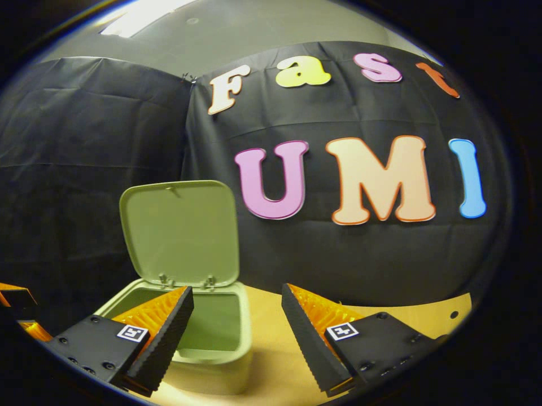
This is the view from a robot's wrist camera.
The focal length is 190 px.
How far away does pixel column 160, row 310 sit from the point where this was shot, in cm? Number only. 8.2
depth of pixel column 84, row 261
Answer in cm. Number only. 53.1
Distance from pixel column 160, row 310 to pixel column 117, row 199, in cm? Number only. 80.4
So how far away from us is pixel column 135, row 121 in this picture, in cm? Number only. 67.7
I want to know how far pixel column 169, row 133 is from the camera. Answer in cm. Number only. 83.3
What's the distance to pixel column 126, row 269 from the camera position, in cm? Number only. 61.7
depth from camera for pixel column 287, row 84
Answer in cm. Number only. 64.1
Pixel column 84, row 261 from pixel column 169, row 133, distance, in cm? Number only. 91.5
